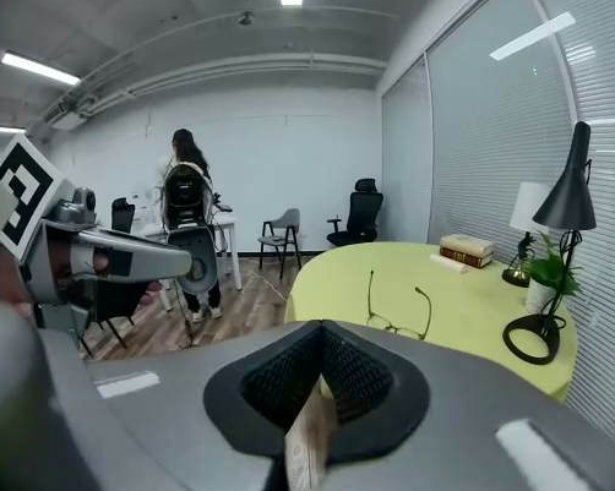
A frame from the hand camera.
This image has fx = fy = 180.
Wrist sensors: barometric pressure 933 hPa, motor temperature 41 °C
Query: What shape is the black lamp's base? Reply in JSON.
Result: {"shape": "ring"}
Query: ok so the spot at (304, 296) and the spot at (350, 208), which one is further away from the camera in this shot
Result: The spot at (350, 208).
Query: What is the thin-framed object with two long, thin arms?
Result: A pair of eyeglasses
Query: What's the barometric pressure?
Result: 933 hPa
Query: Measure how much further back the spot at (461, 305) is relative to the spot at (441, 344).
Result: 109 millimeters.
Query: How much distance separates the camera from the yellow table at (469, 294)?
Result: 478 millimeters.
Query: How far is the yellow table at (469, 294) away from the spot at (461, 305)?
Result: 93 millimeters.
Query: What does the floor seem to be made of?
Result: The floor seems to be made of wood planks.
